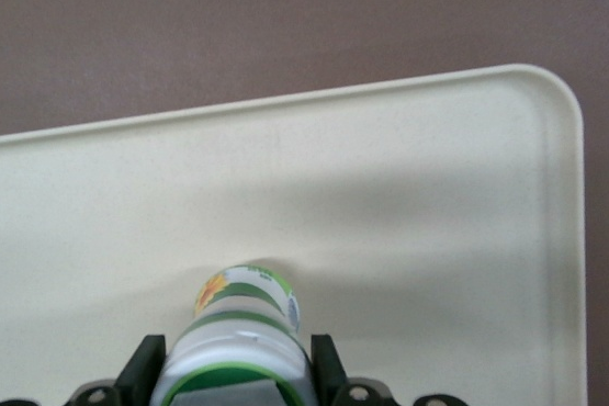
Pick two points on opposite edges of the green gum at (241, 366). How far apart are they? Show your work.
Real span: about 4.4 cm
Edges: (164, 366), (309, 366)
Span in the image = 309 - 164 = 145 px
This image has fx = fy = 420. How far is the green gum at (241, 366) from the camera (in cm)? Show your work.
Distance from the camera = focal length * real span / span in the image = 420 * 4.4 / 145 = 12.7 cm
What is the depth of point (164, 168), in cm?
22.5
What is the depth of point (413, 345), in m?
0.237
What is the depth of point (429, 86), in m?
0.215
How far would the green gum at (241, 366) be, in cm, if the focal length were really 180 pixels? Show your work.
Distance from the camera = focal length * real span / span in the image = 180 * 4.4 / 145 = 5.5 cm
